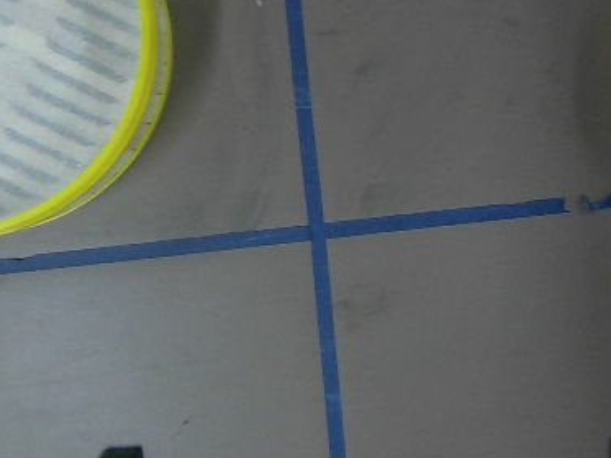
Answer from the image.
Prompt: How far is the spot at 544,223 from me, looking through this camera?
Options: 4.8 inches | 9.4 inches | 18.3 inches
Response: 18.3 inches

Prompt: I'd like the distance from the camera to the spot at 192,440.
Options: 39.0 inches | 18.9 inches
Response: 18.9 inches

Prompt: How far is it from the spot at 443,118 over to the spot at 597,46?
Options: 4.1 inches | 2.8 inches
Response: 4.1 inches

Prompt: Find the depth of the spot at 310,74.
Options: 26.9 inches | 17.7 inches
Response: 17.7 inches

